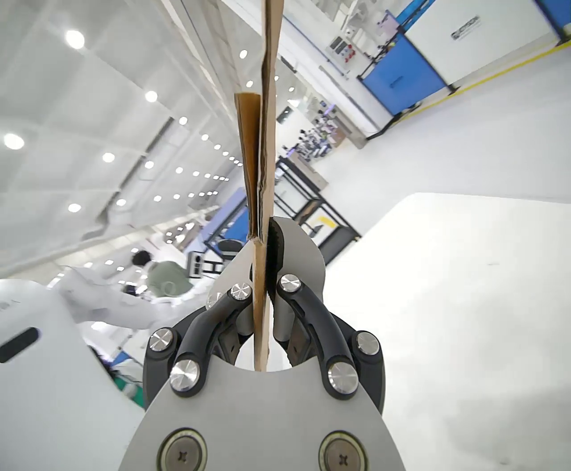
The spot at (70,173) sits 3.14 metres from the camera.
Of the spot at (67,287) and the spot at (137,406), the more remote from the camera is the spot at (67,287).
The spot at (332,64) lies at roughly 3.35 metres from the camera.
